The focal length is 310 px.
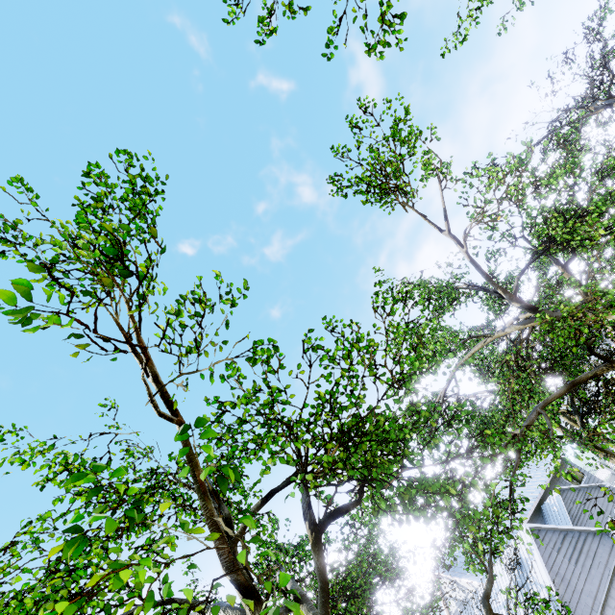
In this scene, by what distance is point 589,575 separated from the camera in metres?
15.6

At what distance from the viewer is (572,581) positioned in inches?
607

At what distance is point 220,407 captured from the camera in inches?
231

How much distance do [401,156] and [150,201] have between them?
8.06 meters

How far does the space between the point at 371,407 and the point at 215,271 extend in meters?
4.08

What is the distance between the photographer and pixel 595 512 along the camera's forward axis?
2252 cm

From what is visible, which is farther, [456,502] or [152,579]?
[456,502]

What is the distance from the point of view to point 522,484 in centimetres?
909

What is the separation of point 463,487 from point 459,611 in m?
25.0

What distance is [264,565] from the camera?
1005cm

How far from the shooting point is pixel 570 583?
1536 cm

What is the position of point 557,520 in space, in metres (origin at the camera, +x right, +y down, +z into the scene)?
(18.81, 16.00, 23.11)

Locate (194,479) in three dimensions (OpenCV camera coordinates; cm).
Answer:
(-220, 336, 599)

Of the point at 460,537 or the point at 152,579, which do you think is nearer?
the point at 152,579

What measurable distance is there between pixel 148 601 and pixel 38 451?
469cm

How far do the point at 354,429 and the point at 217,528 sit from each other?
3.18m

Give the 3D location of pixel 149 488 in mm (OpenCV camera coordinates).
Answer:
(-3612, 4140, 7027)

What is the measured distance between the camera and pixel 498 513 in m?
4.89

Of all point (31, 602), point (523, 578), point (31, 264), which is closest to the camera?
point (31, 264)

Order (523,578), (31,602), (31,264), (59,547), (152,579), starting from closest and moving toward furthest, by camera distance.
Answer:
(59,547), (31,264), (152,579), (31,602), (523,578)

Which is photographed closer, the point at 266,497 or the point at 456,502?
the point at 266,497

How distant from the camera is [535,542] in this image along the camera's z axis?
16.9 m

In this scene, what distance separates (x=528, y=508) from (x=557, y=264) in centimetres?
2514
